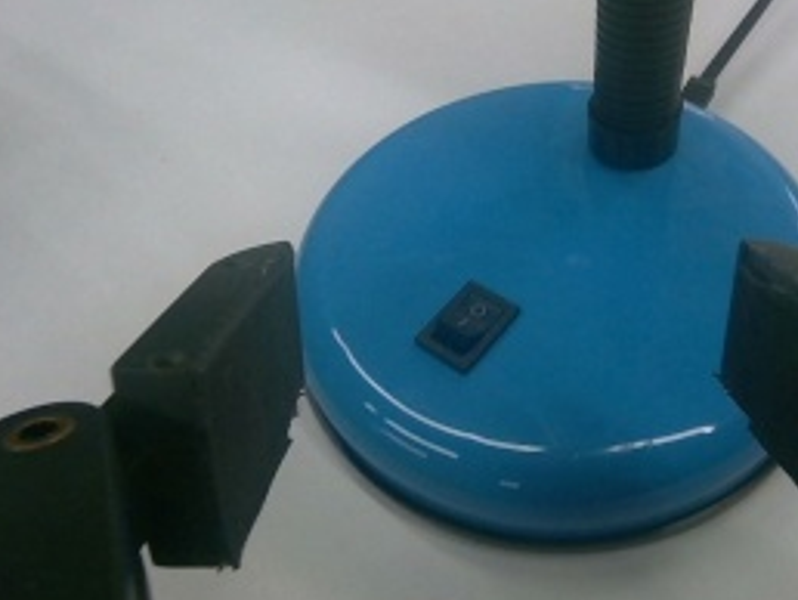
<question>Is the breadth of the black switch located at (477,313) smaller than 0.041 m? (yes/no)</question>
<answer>Yes</answer>
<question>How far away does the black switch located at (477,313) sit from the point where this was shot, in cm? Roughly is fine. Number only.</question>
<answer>16</answer>
